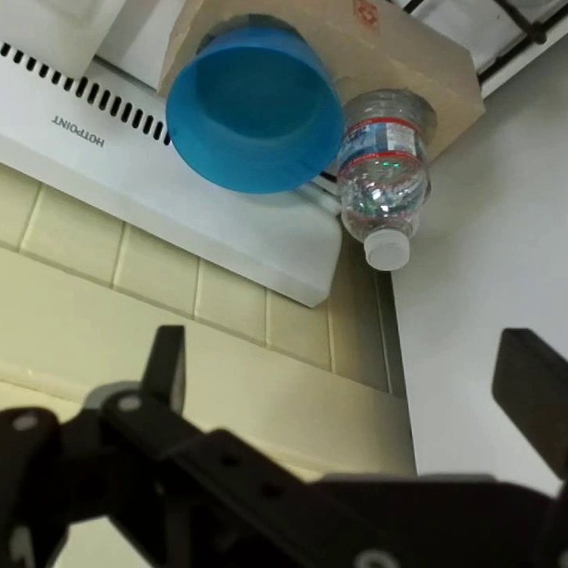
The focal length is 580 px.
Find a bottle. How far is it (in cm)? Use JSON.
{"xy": [383, 170], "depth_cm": 39.2}
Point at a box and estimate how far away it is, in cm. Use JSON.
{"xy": [414, 55], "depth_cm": 40.9}
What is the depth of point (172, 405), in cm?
12.7
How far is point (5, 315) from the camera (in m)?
0.430
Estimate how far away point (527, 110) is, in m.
0.555
